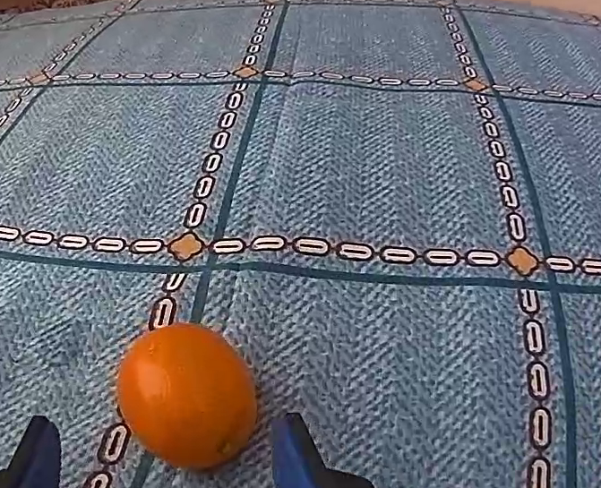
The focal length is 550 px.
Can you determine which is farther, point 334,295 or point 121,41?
point 121,41

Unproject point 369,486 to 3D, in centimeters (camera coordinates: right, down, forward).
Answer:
(1.4, 4.4, 9.5)

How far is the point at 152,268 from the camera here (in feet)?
0.653

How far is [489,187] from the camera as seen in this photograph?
222 millimetres

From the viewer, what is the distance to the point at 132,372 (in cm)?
13.9

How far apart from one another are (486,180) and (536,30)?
0.196 metres

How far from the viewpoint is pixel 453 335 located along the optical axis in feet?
0.577

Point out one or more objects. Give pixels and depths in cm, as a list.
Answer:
- orange (187, 396): 13.3 cm

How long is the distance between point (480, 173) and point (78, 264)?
0.170 m

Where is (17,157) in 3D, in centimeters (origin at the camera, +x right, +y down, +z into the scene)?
(-13.8, -4.6, 24.5)

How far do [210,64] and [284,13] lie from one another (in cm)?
9.2

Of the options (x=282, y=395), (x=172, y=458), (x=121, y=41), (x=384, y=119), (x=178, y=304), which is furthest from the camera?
(x=121, y=41)

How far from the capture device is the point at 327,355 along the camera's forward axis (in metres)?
0.173

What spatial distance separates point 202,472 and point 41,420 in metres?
0.056

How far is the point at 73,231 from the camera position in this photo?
0.213 meters

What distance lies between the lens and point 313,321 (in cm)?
18.2

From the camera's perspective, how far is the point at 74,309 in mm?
187

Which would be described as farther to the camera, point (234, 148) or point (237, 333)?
point (234, 148)
